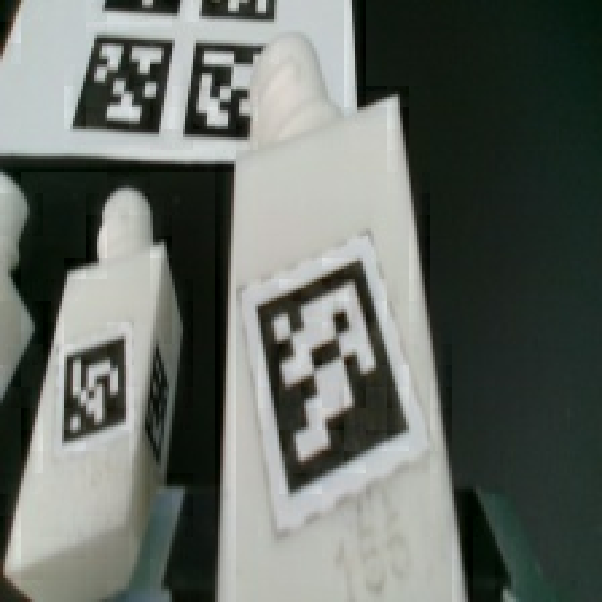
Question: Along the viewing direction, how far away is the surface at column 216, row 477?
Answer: Estimated at 0.171 m.

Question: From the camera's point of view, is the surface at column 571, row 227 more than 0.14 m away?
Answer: Yes.

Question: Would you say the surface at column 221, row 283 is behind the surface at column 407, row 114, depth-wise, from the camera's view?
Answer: No.

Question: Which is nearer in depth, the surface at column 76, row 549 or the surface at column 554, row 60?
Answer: The closer one is the surface at column 76, row 549.

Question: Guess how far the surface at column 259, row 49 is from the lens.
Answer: Its depth is about 0.262 m.

